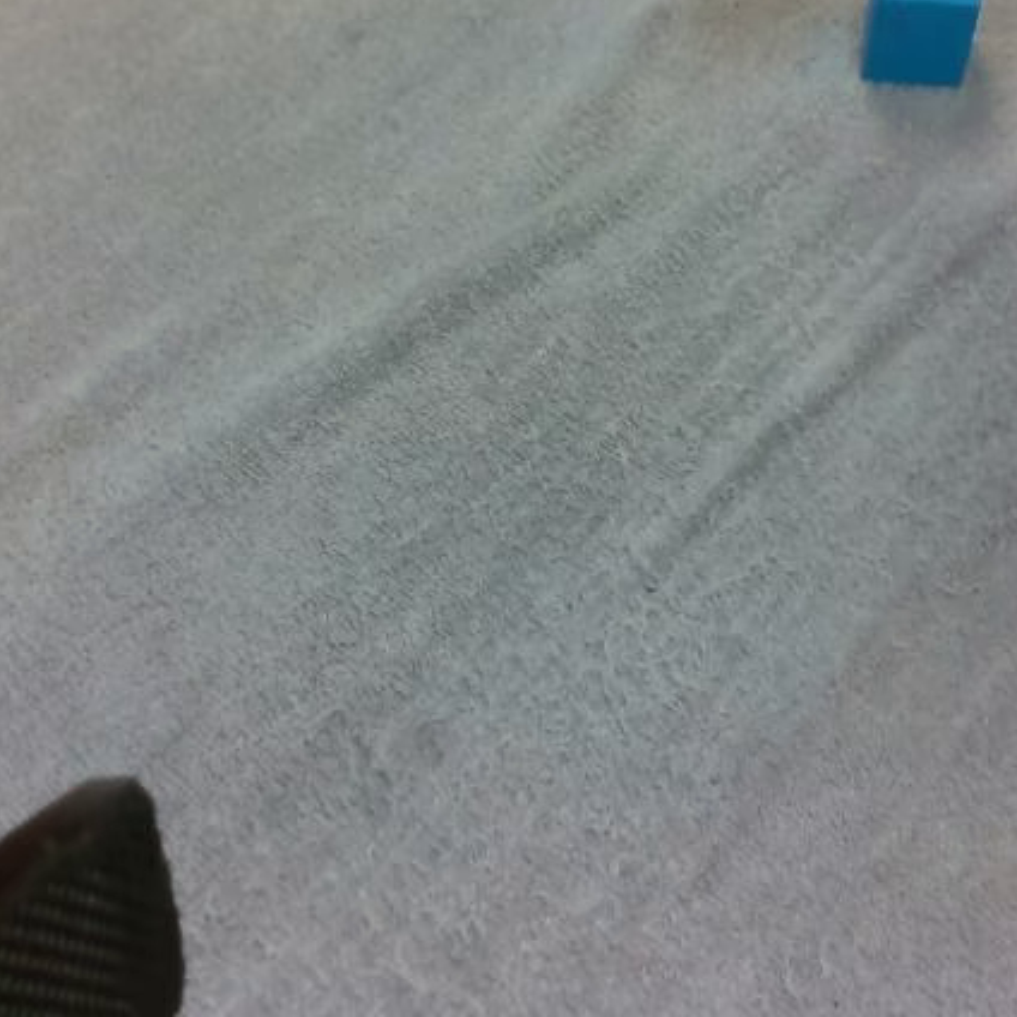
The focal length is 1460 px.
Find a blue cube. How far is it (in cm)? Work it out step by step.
Position in the image: (922, 8)
Edges: (870, 7), (980, 16)
Size in pixels = sqrt((980 - 870)^2 + (16 - 7)^2) = 110 px
Real size: about 3.9 cm
Distance from the camera = focal length * real size / size in pixels = 1460 * 3.9 / 110 = 51.8 cm
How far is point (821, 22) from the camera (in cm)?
58.3
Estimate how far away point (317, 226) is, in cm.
51.9
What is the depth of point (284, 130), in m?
0.550
